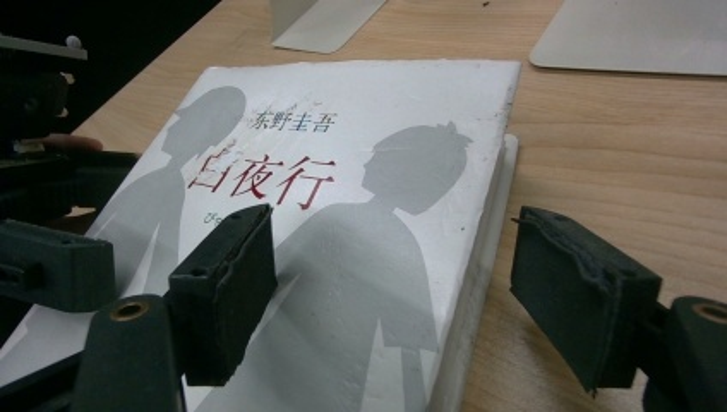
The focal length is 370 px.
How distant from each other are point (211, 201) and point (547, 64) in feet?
0.53

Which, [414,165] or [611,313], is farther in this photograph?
[414,165]

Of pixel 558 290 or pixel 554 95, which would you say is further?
pixel 554 95

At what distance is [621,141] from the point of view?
0.14m

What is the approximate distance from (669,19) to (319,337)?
0.19 meters

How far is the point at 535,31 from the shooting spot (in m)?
0.20

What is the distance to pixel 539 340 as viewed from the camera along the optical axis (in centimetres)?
11.2

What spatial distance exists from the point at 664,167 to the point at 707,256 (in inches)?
1.34

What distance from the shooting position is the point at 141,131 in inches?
13.55

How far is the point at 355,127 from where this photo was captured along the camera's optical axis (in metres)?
0.13

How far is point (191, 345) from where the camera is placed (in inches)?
2.57

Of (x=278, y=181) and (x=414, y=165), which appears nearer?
(x=414, y=165)

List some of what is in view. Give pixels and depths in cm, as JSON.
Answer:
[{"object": "cover", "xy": [360, 213], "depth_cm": 10.2}]

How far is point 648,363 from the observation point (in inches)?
2.45

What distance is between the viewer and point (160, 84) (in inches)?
15.64

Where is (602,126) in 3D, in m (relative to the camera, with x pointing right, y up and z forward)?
(0.094, 0.031, 0.145)

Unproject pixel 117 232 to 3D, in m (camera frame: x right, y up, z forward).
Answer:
(-0.097, -0.011, 0.147)

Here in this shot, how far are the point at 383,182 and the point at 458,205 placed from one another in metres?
0.02
